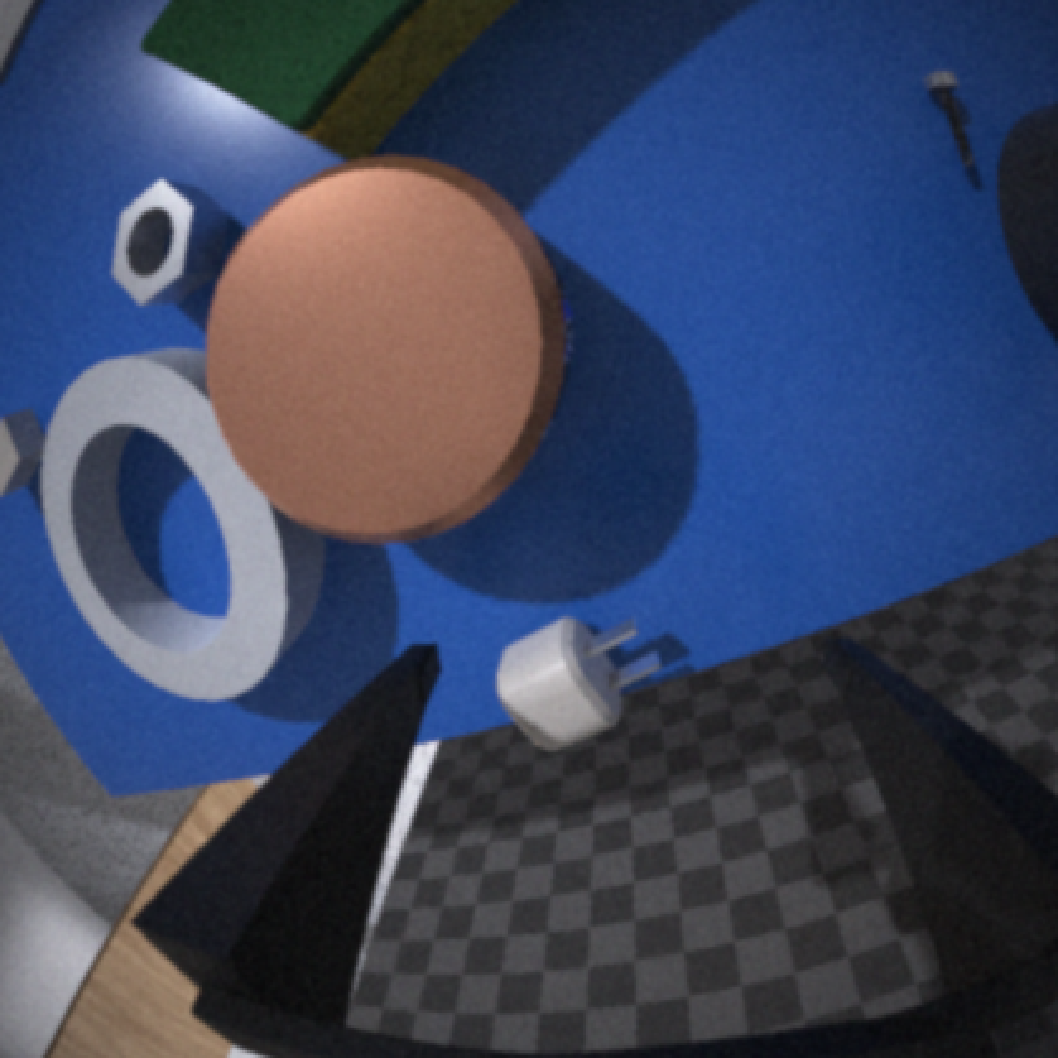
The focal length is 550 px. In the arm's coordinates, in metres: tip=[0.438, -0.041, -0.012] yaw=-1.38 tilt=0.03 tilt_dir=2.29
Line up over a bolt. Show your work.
Bolt: at (943, 92)
Spot straight below the gripper: (633, 614)
Gap right in the image ≈ 0.084 m
Gap up in the image ≈ 0.159 m
Image right, in the arm's axes = (cos(yaw), sin(yaw)) = (cos(-1.38), sin(-1.38)) = (0.190, -0.982)
Image up, in the arm's axes = (-sin(yaw), cos(yaw)) = (0.982, 0.190)
Move = gap right · image right + gap up · image up = 0.084 · (0.190, -0.982) + 0.159 · (0.982, 0.190) = (0.172, -0.052) m
Target = tip + move = (0.438, -0.041) + (0.172, -0.052) = (0.610, -0.093) m
Length of the move = √(0.172² + (-0.052)²) = 0.180 m
Lined up already (within 0.02 m)? 0.180 ≥ 0.02, so no
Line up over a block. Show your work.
Block: at (13, 453)
Spot straight below the gripper: (633, 614)
Gap right in the image ≈ -0.231 m
Gap up in the image ≈ 0.069 m
Image right, in the arm's axes = (cos(yaw), sin(yaw)) = (cos(-1.38), sin(-1.38)) = (0.190, -0.982)
Image up, in the arm's axes = (-sin(yaw), cos(yaw)) = (0.982, 0.190)
Move = gap right · image right + gap up · image up = -0.231 · (0.190, -0.982) + 0.069 · (0.982, 0.190) = (0.024, 0.240) m
Target = tip + move = (0.438, -0.041) + (0.024, 0.240) = (0.462, 0.199) m
Length of the move = √(0.024² + 0.240²) = 0.241 m
Lined up already (within 0.02 m)? 0.241 ≥ 0.02, so no
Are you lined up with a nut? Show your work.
Nut: at (150, 241)
Spot straight below the gripper: (633, 614)
Gap right in the image ≈ -0.142 m
Gap up in the image ≈ 0.124 m
Image right, in the arm's axes = (cos(yaw), sin(yaw)) = (cos(-1.38), sin(-1.38)) = (0.190, -0.982)
Image up, in the arm's axes = (-sin(yaw), cos(yaw)) = (0.982, 0.190)
Move = gap right · image right + gap up · image up = -0.142 · (0.190, -0.982) + 0.124 · (0.982, 0.190) = (0.095, 0.163) m
Target = tip + move = (0.438, -0.041) + (0.095, 0.163) = (0.533, 0.122) m
Length of the move = √(0.095² + 0.163²) = 0.189 m
Lined up (within 0.02 m)? 0.189 ≥ 0.02, so no
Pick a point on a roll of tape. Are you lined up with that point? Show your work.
Roll of tape: at (104, 551)
Spot straight below the gripper: (633, 614)
Gap right in the image ≈ -0.186 m
Gap up in the image ≈ 0.026 m
Image right, in the arm's axes = (cos(yaw), sin(yaw)) = (cos(-1.38), sin(-1.38)) = (0.190, -0.982)
Image up, in the arm's axes = (-sin(yaw), cos(yaw)) = (0.982, 0.190)
Move = gap right · image right + gap up · image up = -0.186 · (0.190, -0.982) + 0.026 · (0.982, 0.190) = (-0.010, 0.188) m
Target = tip + move = (0.438, -0.041) + (-0.010, 0.188) = (0.428, 0.147) m
Length of the move = √((-0.010)² + 0.188²) = 0.188 m
Lined up (within 0.02 m)? 0.188 ≥ 0.02, so no
